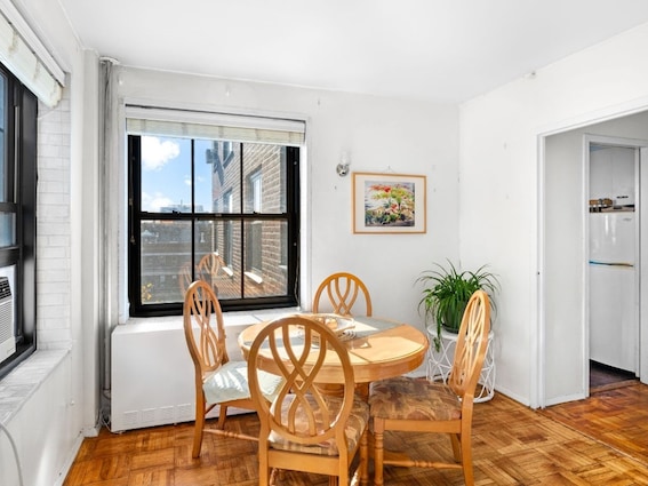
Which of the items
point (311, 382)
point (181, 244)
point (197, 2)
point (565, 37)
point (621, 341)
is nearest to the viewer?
point (311, 382)

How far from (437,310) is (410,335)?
3.81ft

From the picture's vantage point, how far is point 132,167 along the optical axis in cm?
309

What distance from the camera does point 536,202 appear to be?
3.14m

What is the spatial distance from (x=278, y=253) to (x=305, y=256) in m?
0.29

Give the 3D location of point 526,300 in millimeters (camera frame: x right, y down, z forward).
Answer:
(1560, 441, 3239)

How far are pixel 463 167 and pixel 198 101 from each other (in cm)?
241

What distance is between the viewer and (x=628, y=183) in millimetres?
3840

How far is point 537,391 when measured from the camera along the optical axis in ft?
10.4

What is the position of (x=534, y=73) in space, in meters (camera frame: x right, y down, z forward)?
(1.57, -1.27, 3.14)

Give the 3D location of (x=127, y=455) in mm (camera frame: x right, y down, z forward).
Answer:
(-1174, 1268, 2417)

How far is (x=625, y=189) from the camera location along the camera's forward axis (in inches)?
152

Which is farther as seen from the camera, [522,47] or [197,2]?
[522,47]

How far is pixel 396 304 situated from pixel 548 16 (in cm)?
234

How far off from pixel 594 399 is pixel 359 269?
2.11 m

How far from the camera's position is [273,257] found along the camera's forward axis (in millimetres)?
3538

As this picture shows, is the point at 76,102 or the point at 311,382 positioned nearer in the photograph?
the point at 311,382

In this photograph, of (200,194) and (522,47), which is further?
(200,194)

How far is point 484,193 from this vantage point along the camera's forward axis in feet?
11.9

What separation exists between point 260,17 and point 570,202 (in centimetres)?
267

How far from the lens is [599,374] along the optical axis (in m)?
3.90

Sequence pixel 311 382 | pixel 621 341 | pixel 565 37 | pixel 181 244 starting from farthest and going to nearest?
pixel 621 341 > pixel 181 244 > pixel 565 37 > pixel 311 382

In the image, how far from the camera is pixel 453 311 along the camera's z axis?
3373 mm
